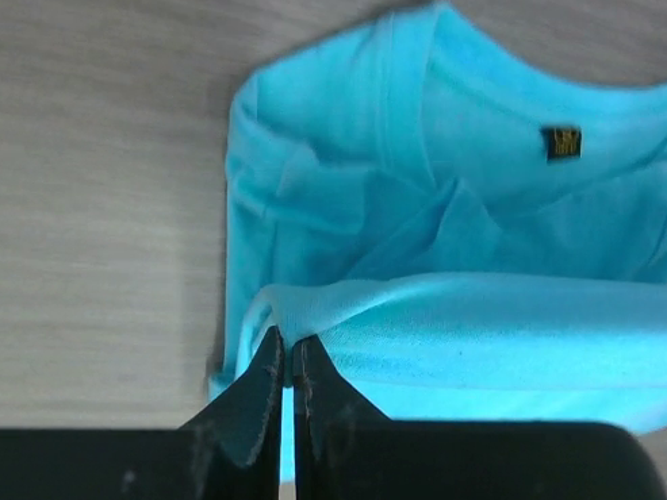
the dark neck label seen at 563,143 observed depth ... 26.1 centimeters
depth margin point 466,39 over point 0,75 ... 4.1 centimeters
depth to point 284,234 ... 23.9 centimeters
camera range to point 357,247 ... 25.0 centimeters
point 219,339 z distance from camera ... 26.1 centimeters
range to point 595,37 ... 24.7 centimeters
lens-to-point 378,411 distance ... 8.4 centimeters
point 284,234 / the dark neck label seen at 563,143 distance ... 14.0 centimeters
